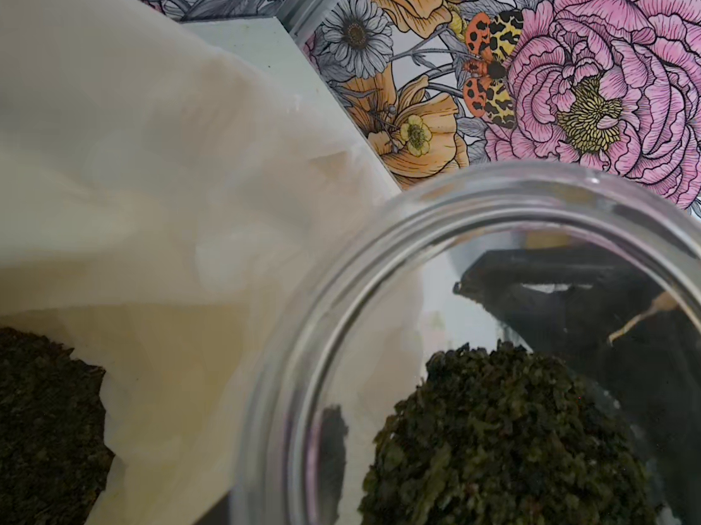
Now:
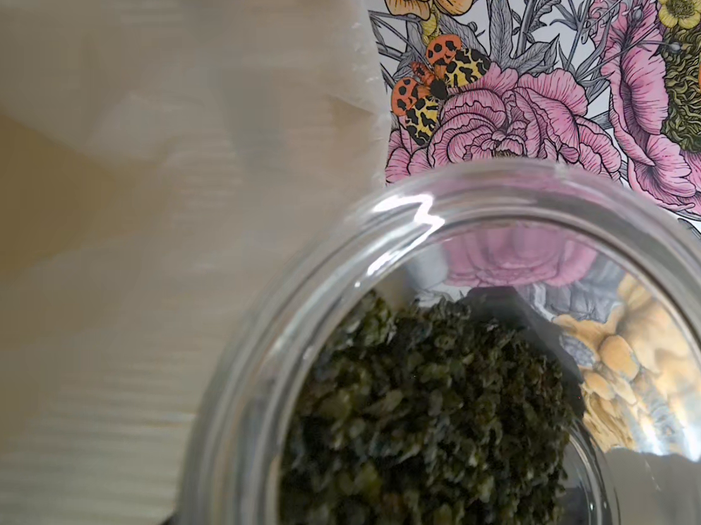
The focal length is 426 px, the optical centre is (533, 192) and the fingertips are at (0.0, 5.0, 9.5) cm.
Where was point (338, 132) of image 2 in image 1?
[336, 183]
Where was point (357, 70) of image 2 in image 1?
[312, 122]
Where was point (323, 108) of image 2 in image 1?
[315, 172]
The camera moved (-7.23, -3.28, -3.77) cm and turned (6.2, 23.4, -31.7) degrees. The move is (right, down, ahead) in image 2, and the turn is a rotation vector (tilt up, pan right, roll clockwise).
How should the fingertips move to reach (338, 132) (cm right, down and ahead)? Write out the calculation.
Match in image 1: (336, 183)
Lens distortion: small
Without the rotation = (336, 183) rotated by (-6.2, -23.4, 31.7) degrees = (110, 39)
Parallax in x = 110 - 338 = -228 px
Pixels from centre = 110 - 533 = -423 px
Depth = (focal length * move right - pixels from centre * move ahead) / parallax = (426 * (-7.23) - (-423) * (-3.77)) / (-228) = (-3079.98 - 1594.71) / (-228) = -4674.69 / (-228) = 20.5 cm
Right of the camera ≈ -9.4 cm
Down from the camera ≈ -2.7 cm
From the fingertips = (right, down, depth) - fingertips = (-9.4, -2.7, 20.5) - (0.0, 5.0, 9.5) = (-9.4, -7.7, 11.0) cm
Between the fingers? no
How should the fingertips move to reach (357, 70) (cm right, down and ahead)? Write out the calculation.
Match in image 1: (312, 122)
Lens distortion: small
Without the rotation = (312, 122) rotated by (-6.2, -23.4, 31.7) degrees = (131, -43)
Parallax in x = 131 - 357 = -226 px
Pixels from centre = 131 - 533 = -402 px
Depth = (focal length * move right - pixels from centre * move ahead) / parallax = (426 * (-7.23) - (-402) * (-3.77)) / (-226) = (-3079.98 - 1515.54) / (-226) = -4595.52 / (-226) = 20.3 cm
Right of the camera ≈ -8.4 cm
Down from the camera ≈ -5.5 cm
From the fingertips = (right, down, depth) - fingertips = (-8.4, -5.5, 20.3) - (0.0, 5.0, 9.5) = (-8.4, -10.5, 10.8) cm
Between the fingers? no
